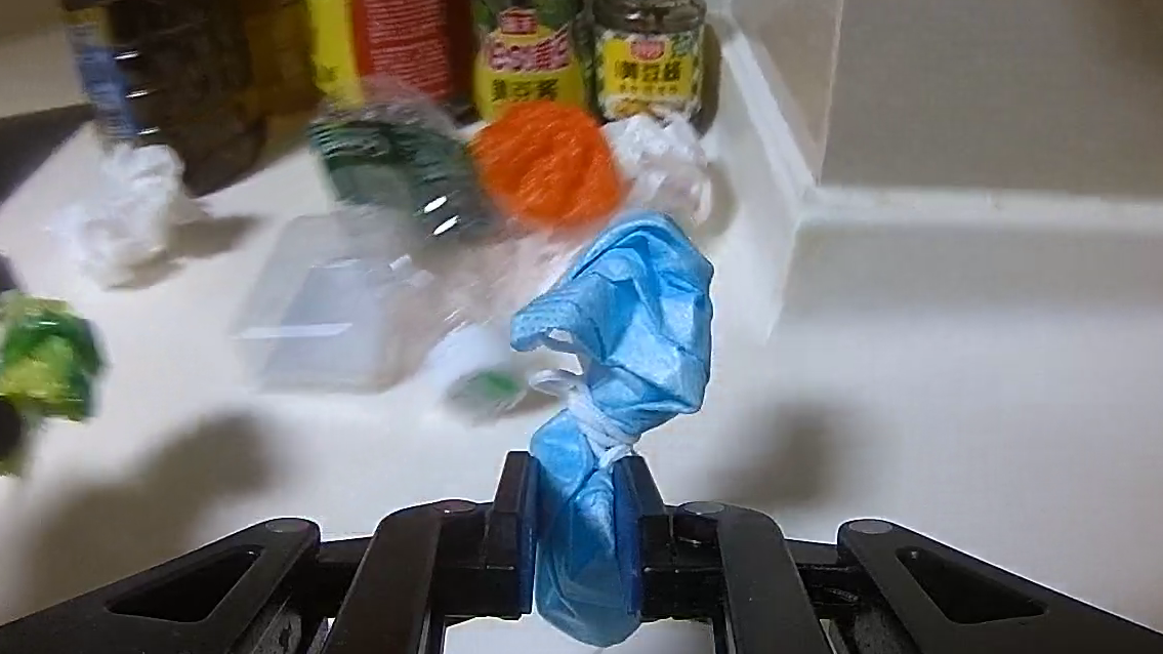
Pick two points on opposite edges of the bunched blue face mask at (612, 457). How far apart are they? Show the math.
Physical span ≈ 7.9 cm
Endpoints: (612, 225), (612, 644)
Span in pixels = 644 − 225 = 419 px
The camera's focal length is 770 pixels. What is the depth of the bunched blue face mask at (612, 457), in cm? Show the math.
Distance = focal length × physical span / span in pixels = 770 × 7.9 / 419 = 14.5 cm
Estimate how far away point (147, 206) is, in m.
0.331
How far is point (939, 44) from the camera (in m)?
0.240
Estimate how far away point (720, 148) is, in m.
0.420
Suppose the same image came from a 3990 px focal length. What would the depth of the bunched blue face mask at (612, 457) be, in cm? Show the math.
Distance = focal length × physical span / span in pixels = 3990 × 7.9 / 419 = 75.2 cm
